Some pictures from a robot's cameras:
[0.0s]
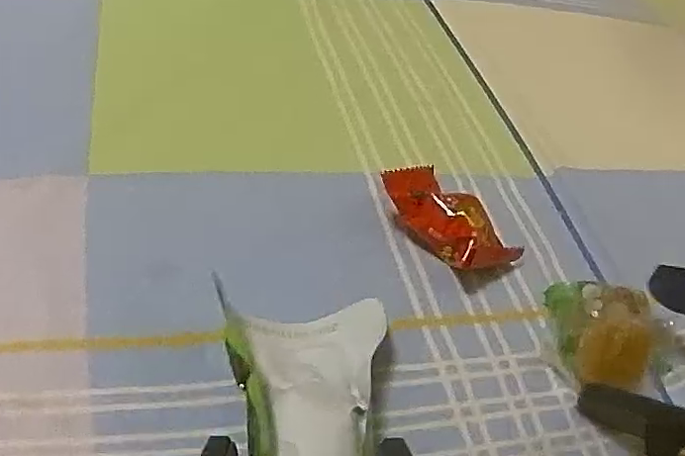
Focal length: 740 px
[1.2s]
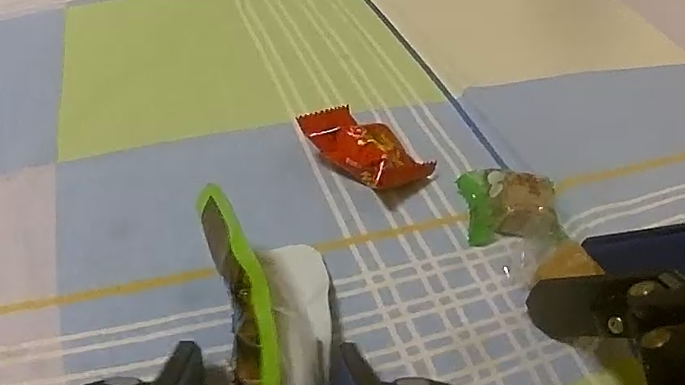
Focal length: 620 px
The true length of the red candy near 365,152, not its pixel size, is fifty-five millimetres.
